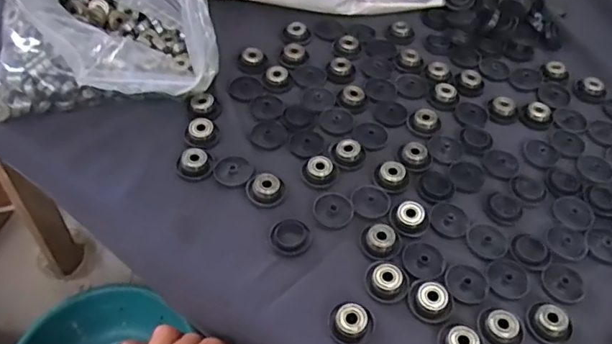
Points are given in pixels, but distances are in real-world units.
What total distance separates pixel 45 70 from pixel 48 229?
45.7 cm

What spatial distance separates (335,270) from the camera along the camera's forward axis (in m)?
0.426

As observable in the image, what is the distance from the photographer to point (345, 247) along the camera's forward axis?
0.439 metres

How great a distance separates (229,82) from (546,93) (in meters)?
0.330

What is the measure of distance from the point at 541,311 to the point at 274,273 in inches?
7.87

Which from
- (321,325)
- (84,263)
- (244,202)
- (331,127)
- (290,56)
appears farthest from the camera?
(84,263)

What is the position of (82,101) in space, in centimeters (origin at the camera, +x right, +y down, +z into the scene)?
(-21.1, -6.7, 51.7)

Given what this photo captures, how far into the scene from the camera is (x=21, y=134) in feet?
1.671

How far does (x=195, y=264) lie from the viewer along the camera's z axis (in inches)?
17.19

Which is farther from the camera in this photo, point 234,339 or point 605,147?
point 605,147

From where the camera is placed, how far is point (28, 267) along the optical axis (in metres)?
0.946

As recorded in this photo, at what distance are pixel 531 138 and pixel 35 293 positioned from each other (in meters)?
0.827

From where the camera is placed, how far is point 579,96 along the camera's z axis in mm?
580

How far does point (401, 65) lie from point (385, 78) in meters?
0.028

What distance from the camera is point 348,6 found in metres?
0.632

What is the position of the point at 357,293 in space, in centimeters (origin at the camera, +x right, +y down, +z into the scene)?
(3.9, 9.2, 41.6)

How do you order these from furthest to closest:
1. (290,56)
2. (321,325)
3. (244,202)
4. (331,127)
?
1. (290,56)
2. (331,127)
3. (244,202)
4. (321,325)

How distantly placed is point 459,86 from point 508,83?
0.182ft

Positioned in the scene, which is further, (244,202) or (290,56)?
(290,56)

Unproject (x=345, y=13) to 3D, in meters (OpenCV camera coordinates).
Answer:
(0.046, -0.185, 0.633)

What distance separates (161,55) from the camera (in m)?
0.537

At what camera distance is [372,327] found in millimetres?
393
